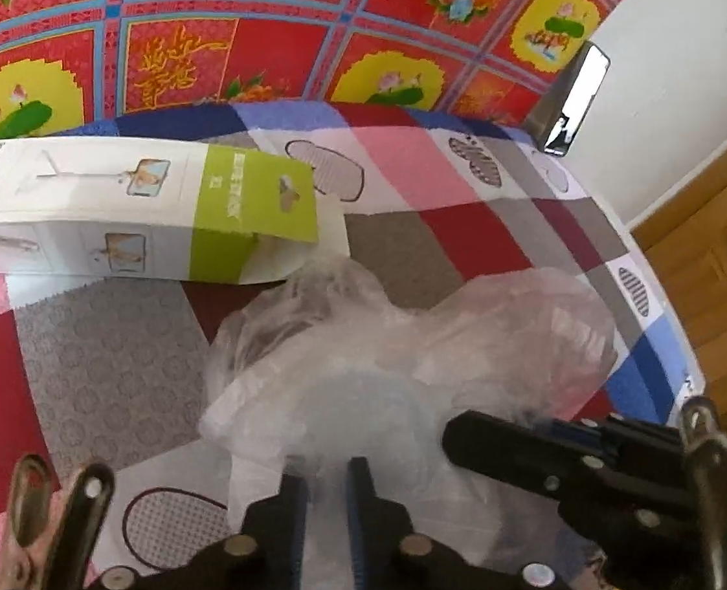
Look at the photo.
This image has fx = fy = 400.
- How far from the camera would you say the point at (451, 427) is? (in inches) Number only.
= 4.5
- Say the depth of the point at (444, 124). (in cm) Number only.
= 32.9
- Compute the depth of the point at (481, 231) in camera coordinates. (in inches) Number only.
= 10.4
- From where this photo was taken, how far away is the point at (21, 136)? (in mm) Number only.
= 159
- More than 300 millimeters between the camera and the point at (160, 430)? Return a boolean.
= False
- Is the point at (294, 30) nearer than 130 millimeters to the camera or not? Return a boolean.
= False
